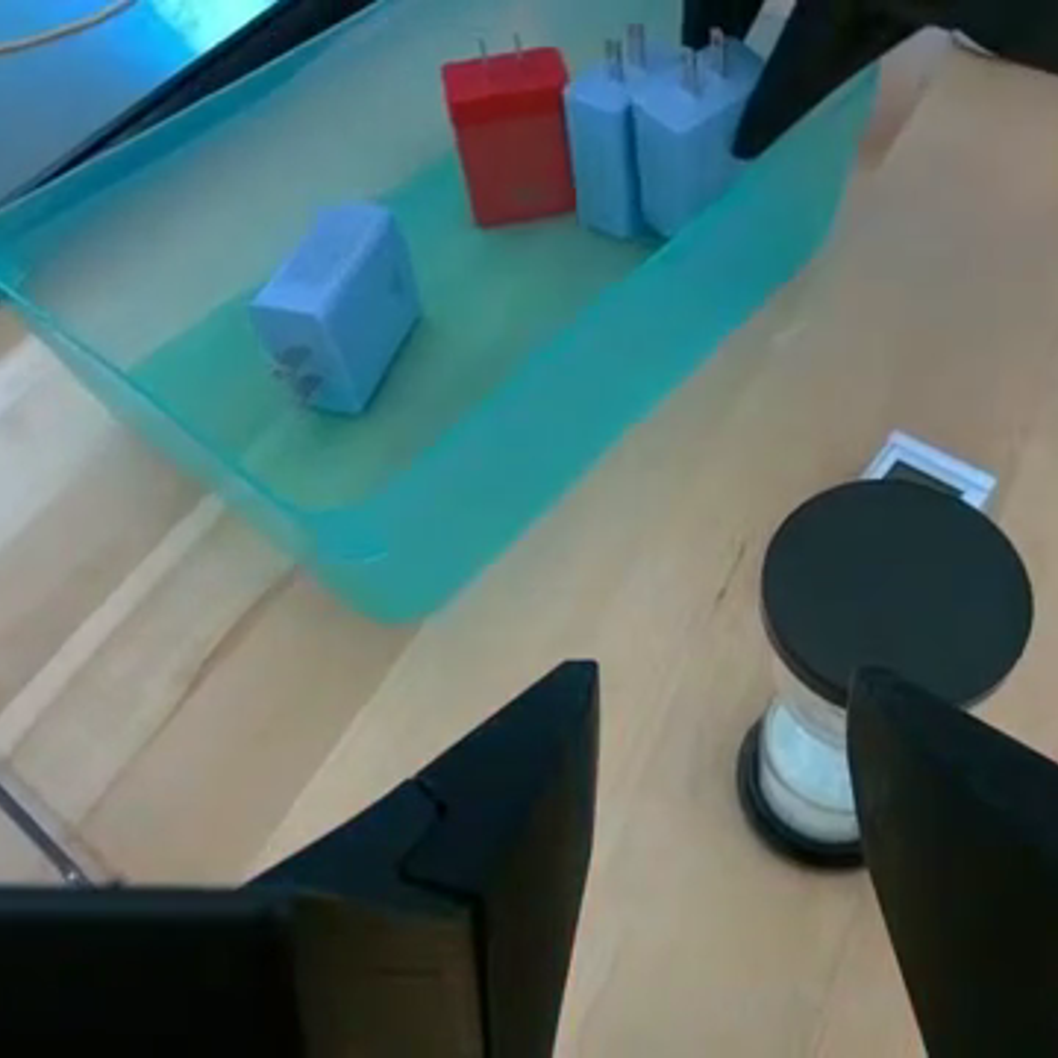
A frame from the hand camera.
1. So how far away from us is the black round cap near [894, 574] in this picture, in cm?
about 16.5 centimetres
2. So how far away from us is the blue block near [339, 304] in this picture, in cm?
about 30.0 centimetres
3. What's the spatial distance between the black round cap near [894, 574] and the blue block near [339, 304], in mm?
about 209 millimetres
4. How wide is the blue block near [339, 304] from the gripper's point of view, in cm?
about 4.9 centimetres
